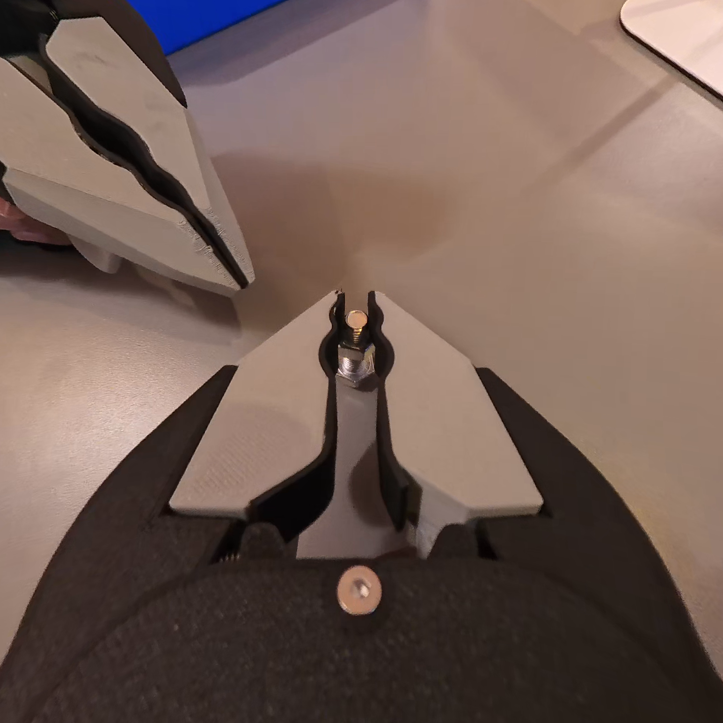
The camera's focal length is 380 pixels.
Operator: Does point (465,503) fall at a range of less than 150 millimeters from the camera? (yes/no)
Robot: yes
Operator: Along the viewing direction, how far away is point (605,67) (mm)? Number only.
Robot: 223
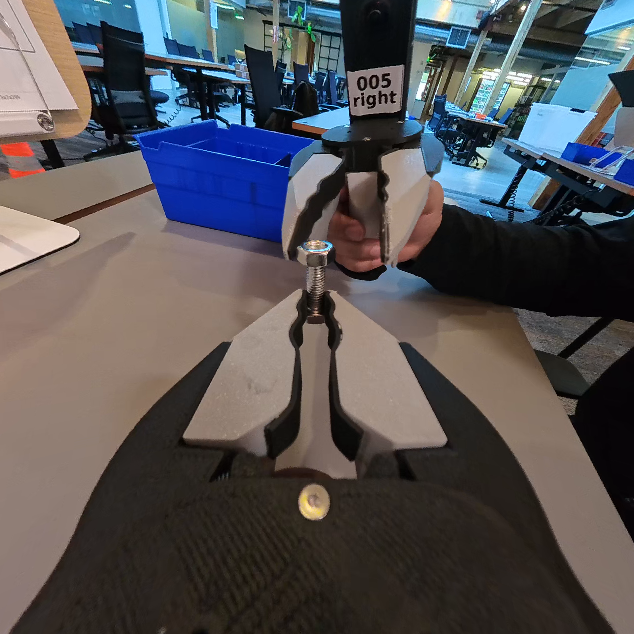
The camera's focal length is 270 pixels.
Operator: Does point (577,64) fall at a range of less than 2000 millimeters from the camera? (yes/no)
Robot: no
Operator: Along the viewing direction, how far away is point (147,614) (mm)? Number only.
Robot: 38
